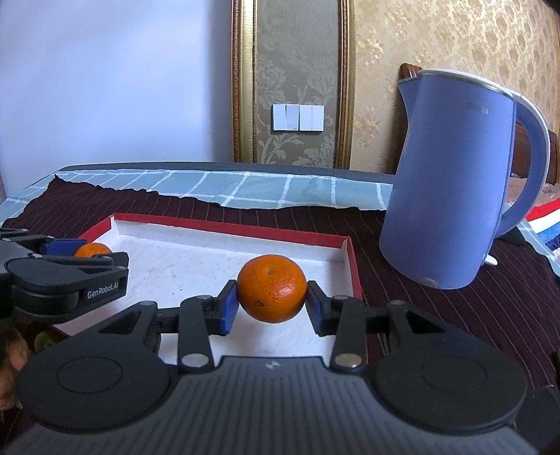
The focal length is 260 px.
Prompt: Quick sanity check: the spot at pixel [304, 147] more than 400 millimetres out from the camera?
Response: yep

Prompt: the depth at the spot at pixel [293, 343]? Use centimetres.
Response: 19.6 centimetres from the camera.

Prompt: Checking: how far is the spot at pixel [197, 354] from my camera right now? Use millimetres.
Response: Roughly 60 millimetres from the viewpoint.

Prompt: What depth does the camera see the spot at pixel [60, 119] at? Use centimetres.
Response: Depth: 76.4 centimetres.

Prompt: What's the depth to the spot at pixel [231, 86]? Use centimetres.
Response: The camera is 74.1 centimetres from the spot at pixel [231, 86].

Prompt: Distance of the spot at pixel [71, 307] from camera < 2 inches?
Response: nope

